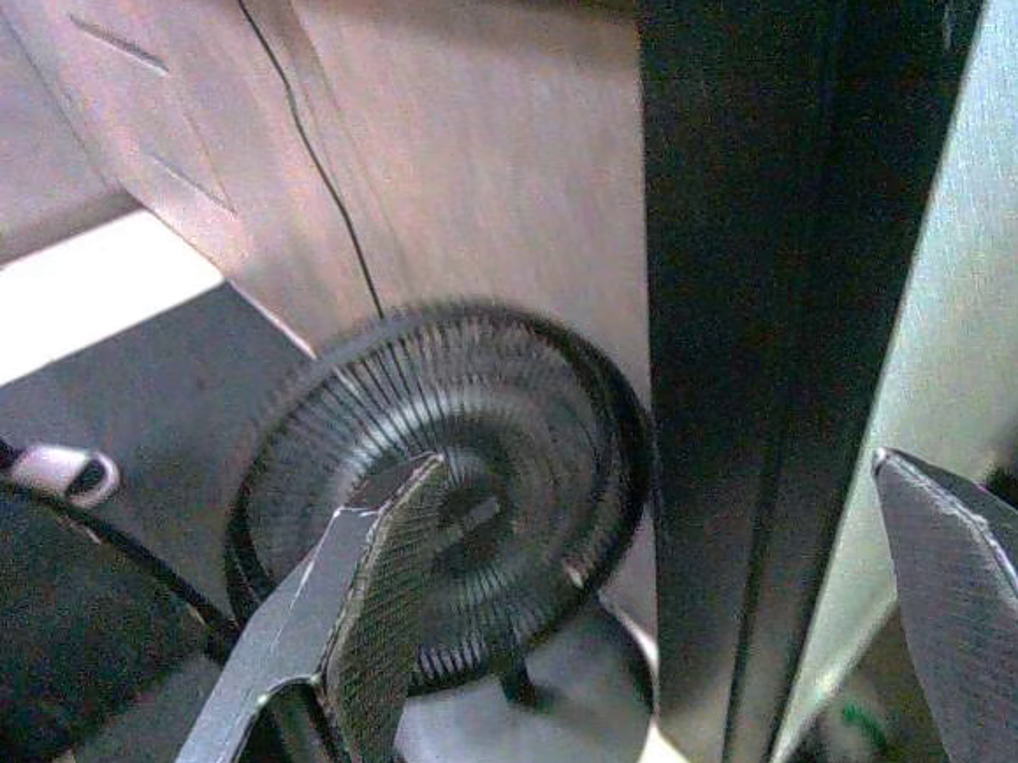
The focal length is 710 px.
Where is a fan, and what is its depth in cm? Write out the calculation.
Pixel: (533, 417)
Edge pixels: (271, 413), (611, 565)
Size in the image = √((611 − 271)² + (565 − 413)²) = 372 px
Actual size ≈ 29.2 cm
Distance = focal length × actual size / size in the image = 710 × 29.2 / 372 = 55.7 cm
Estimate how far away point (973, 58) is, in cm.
24.4
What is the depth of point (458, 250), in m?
0.66
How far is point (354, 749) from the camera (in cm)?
7.4
